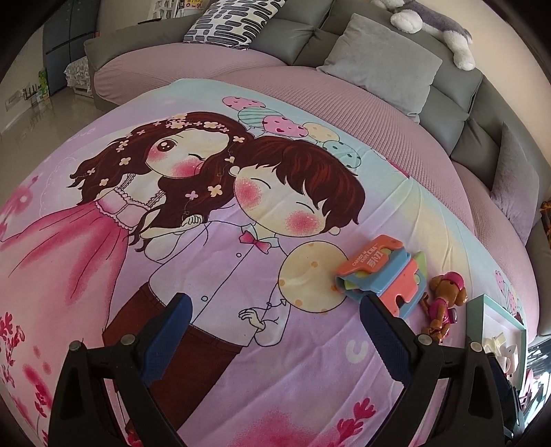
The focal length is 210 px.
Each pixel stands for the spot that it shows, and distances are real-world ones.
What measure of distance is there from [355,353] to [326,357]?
26 mm

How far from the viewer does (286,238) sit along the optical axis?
17.6 centimetres

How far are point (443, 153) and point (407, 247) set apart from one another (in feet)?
2.039

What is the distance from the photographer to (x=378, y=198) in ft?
0.753

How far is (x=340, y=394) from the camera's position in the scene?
116mm

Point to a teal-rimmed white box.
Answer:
(519, 325)

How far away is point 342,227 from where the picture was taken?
0.193 m

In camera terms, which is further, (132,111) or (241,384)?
(132,111)

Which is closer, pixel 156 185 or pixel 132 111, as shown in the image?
pixel 156 185

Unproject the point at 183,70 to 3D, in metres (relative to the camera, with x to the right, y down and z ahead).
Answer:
(-0.263, -0.481, 0.425)

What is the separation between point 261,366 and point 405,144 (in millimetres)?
494

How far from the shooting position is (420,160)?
0.364 m

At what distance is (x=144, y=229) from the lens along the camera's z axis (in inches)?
5.76

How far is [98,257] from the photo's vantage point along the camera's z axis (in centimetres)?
12.2

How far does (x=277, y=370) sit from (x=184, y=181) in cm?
17.3

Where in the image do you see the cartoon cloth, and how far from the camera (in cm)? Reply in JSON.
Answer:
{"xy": [206, 240], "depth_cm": 15.8}

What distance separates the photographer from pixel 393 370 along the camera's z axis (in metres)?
0.066

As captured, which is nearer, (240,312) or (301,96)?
(240,312)

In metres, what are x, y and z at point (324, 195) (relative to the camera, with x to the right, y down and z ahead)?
(0.050, -0.041, 0.206)
